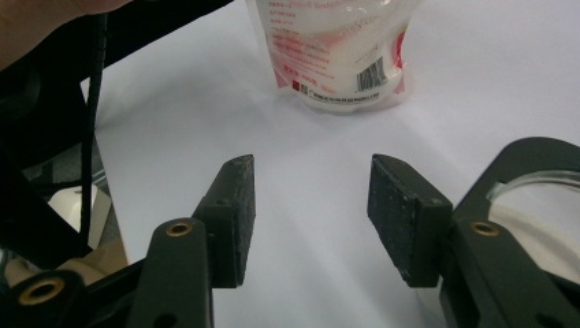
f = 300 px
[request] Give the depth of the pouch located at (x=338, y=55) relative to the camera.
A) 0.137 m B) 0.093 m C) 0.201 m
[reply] C
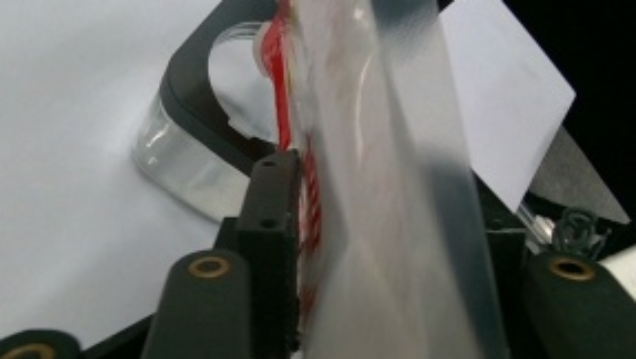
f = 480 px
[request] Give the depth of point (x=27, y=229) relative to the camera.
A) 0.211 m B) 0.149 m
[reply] A
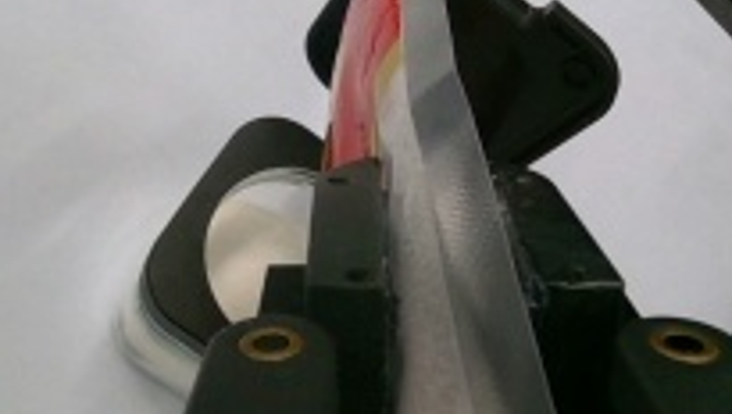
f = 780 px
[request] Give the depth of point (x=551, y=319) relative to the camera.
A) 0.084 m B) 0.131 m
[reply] A
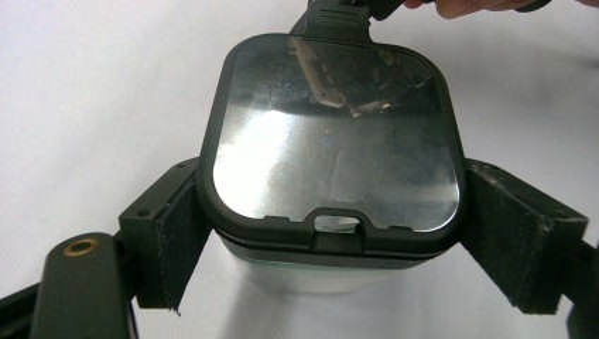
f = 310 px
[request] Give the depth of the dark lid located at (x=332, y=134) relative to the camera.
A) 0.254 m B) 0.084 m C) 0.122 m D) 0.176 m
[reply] B
